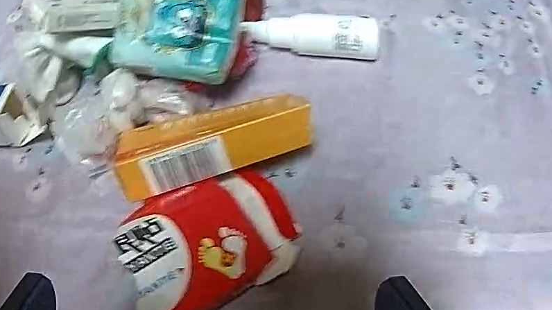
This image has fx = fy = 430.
open gripper how much for the red pack seen at (201, 243) (inches)? Use a full sentence.
In reality, the red pack seen at (201, 243) is 2.3 inches wide.
Could you figure out which of the red pack seen at (201, 243) and the white bottle seen at (309, 32) is farther away? Use a full sentence.
Out of the red pack seen at (201, 243) and the white bottle seen at (309, 32), the one further from the camera is the white bottle.
